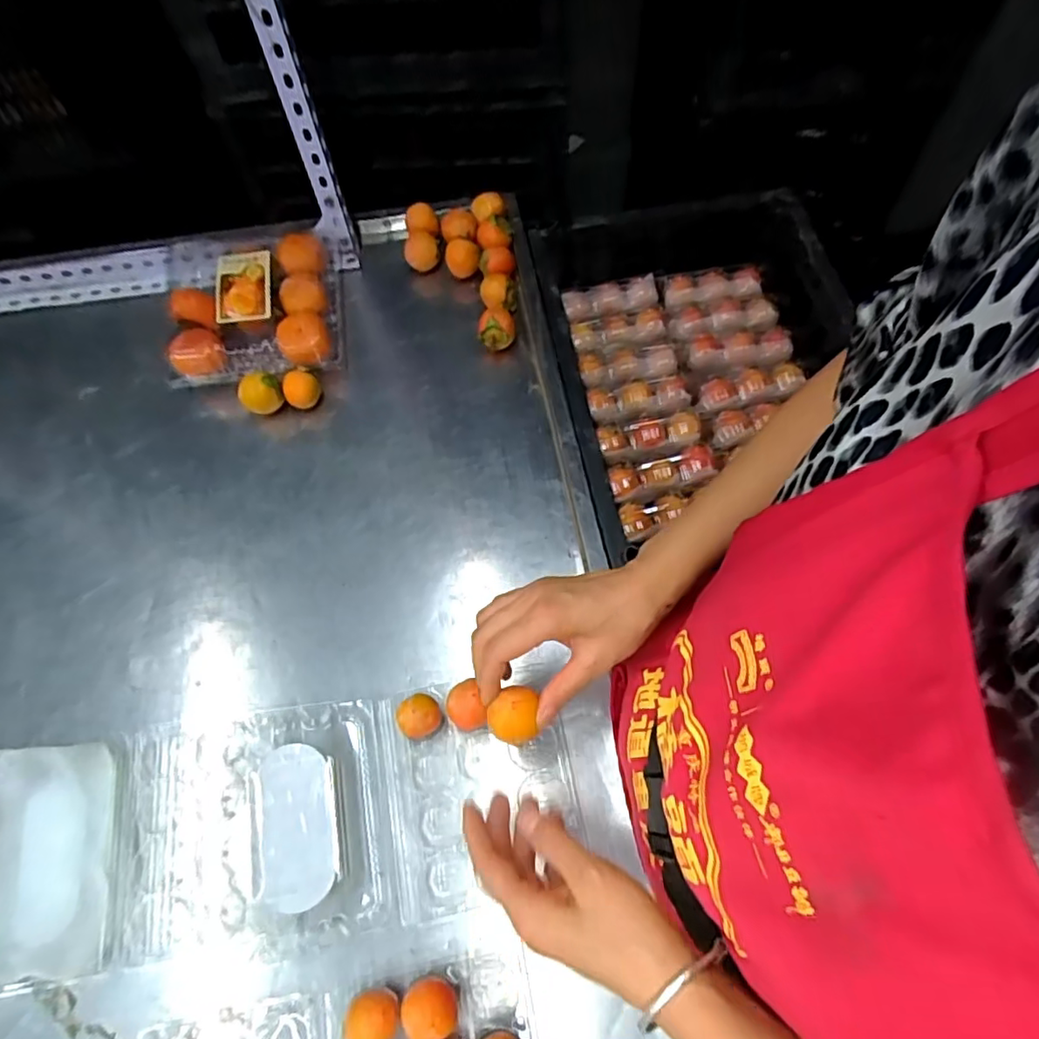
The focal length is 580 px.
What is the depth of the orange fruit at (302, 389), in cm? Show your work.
Opposite edges: (302, 368), (302, 411)
Physical size ~ 5.0 cm
Size in the image = 411 - 368 = 43 px
Depth = focal length * physical size / size in the image = 580 * 5.0 / 43 = 67.4 cm
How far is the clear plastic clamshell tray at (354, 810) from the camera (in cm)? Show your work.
Opposite edges: (178, 847), (573, 781)
Physical size ~ 35.5 cm
Size in the image = sqrt((573 - 178)**2 + (847 - 781)**2) = 400 px
Depth = focal length * physical size / size in the image = 580 * 35.5 / 400 = 51.5 cm
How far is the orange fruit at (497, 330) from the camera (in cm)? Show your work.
Opposite edges: (497, 307), (497, 353)
Physical size ~ 5.5 cm
Size in the image = 353 - 307 = 46 px
Depth = focal length * physical size / size in the image = 580 * 5.5 / 46 = 69.3 cm
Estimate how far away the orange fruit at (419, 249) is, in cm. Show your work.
Opposite edges: (422, 230), (422, 274)
Physical size ~ 5.5 cm
Size in the image = 274 - 230 = 44 px
Depth = focal length * physical size / size in the image = 580 * 5.5 / 44 = 72.5 cm
